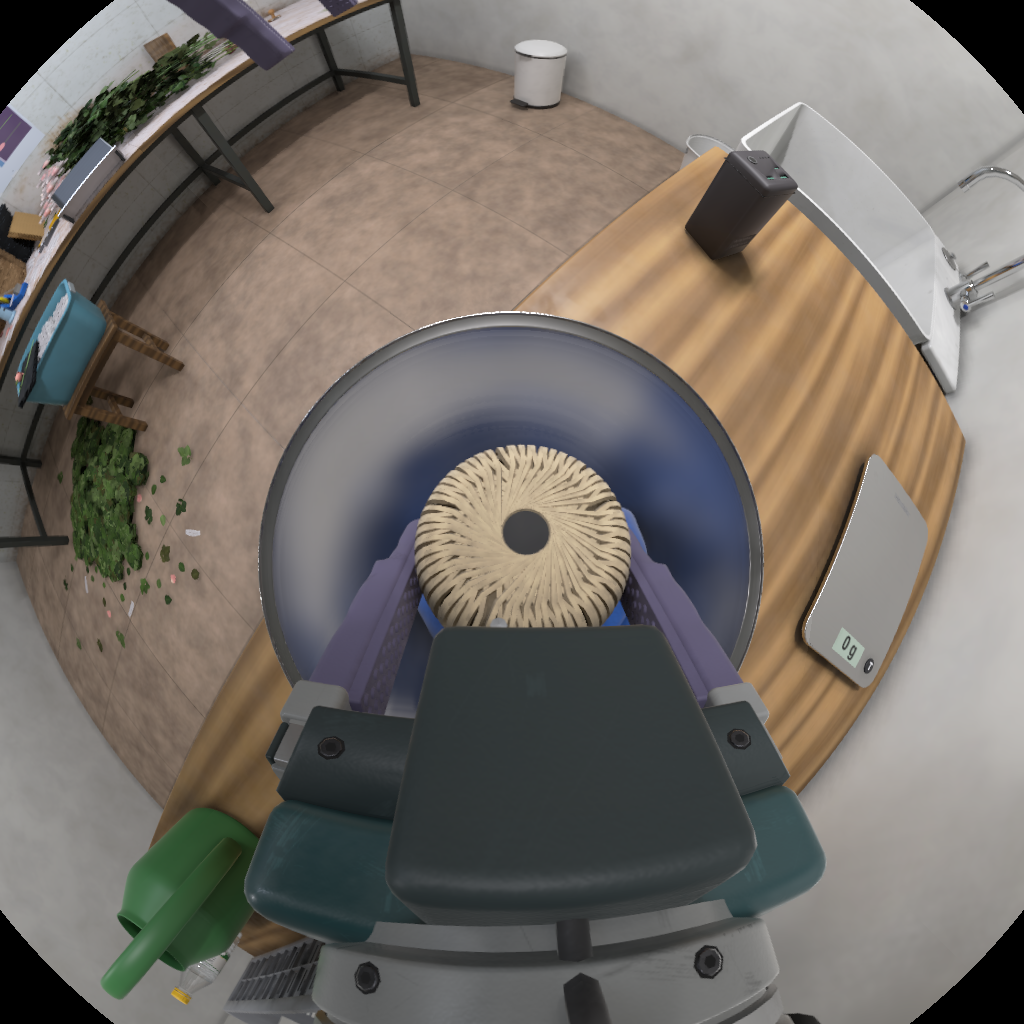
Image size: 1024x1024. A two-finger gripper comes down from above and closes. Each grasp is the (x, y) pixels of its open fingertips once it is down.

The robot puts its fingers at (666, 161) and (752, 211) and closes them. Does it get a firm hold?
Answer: No

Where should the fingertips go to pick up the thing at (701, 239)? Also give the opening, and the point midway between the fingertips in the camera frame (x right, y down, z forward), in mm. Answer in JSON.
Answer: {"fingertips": [[712, 163], [789, 214]], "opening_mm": 83, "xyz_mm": [213, -287, 214]}

